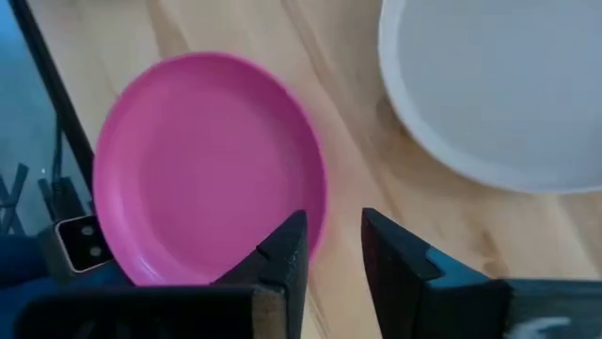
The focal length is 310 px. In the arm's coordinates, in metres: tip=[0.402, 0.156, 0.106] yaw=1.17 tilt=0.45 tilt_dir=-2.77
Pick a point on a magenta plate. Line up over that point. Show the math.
Magenta plate: at (208, 169)
Where the gripper would land: (373, 191)
Offset right in the picture ≈ -0.132 m
Offset up in the picture ≈ 0.014 m
Picture right, in the arm's axes = (cos(yaw), sin(yaw)) = (cos(1.17), sin(1.17)) = (0.390, 0.921)
Picture up, in the arm's axes = (-sin(yaw), cos(yaw)) = (-0.921, 0.390)
Move = offset right × picture right + offset up × picture up = -0.132 × (0.390, 0.921) + 0.014 × (-0.921, 0.390) = (-0.064, -0.116) m
Target = tip + move = (0.402, 0.156) + (-0.064, -0.116) = (0.338, 0.040) m
Length of the move = √((-0.064)² + (-0.116)²) = 0.132 m
Lined up before the move (within 0.02 m)? 0.132 ≥ 0.02, so no
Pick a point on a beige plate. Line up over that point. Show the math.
Beige plate: at (499, 94)
Where the gripper would land: (373, 191)
Offset right in the picture ≈ 0.077 m
Offset up in the picture ≈ 0.063 m
Picture right, in the arm's axes = (cos(yaw), sin(yaw)) = (cos(1.17), sin(1.17)) = (0.390, 0.921)
Picture up, in the arm's axes = (-sin(yaw), cos(yaw)) = (-0.921, 0.390)
Move = offset right × picture right + offset up × picture up = 0.077 × (0.390, 0.921) + 0.063 × (-0.921, 0.390) = (-0.028, 0.095) m
Target = tip + move = (0.402, 0.156) + (-0.028, 0.095) = (0.374, 0.251) m
Length of the move = √((-0.028)² + 0.095²) = 0.099 m
Lined up before the move (within 0.02 m)? 0.099 ≥ 0.02, so no
